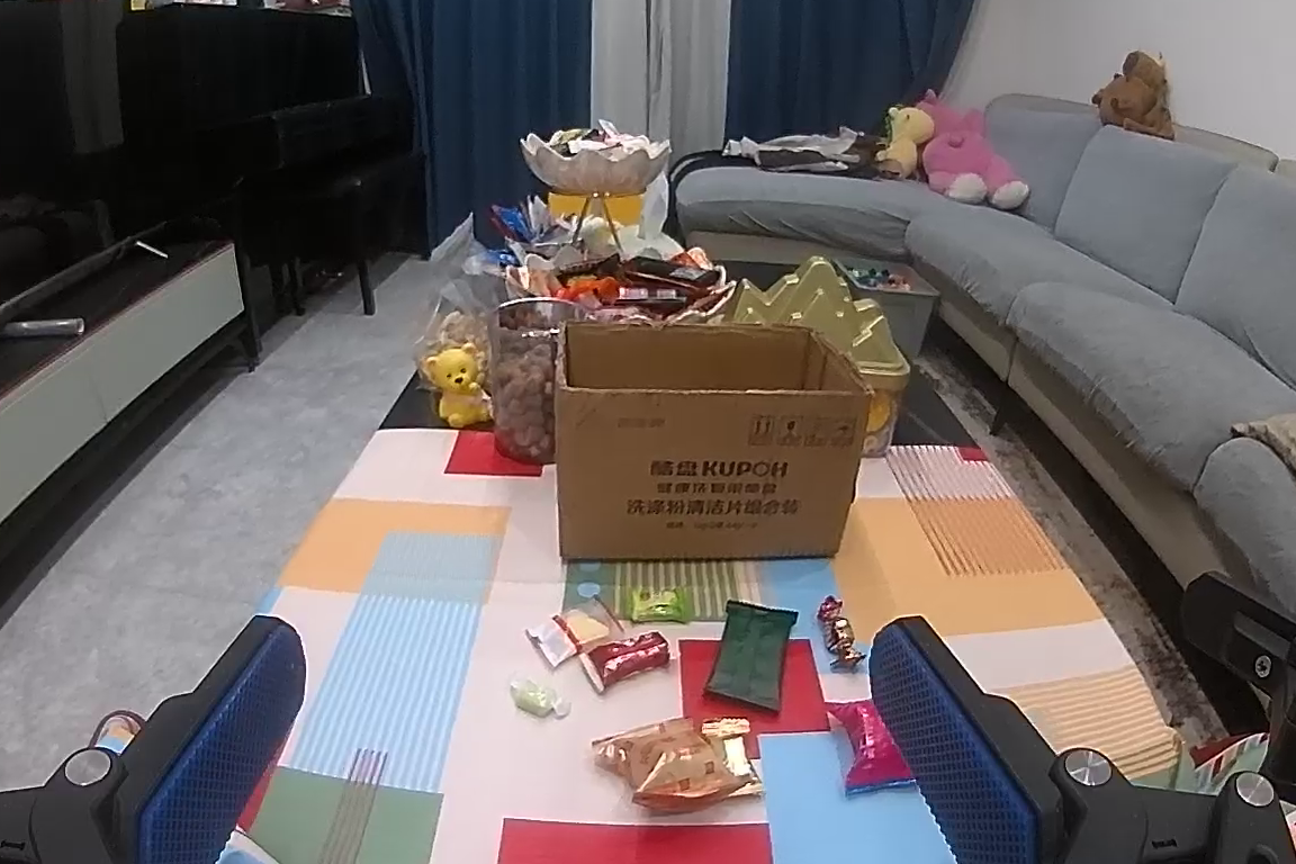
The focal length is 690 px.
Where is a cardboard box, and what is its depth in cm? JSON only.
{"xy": [698, 439], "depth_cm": 49.3}
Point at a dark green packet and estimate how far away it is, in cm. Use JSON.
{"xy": [748, 668], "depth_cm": 44.0}
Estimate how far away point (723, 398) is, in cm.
47.8
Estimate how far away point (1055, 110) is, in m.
2.039
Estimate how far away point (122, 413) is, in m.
1.293
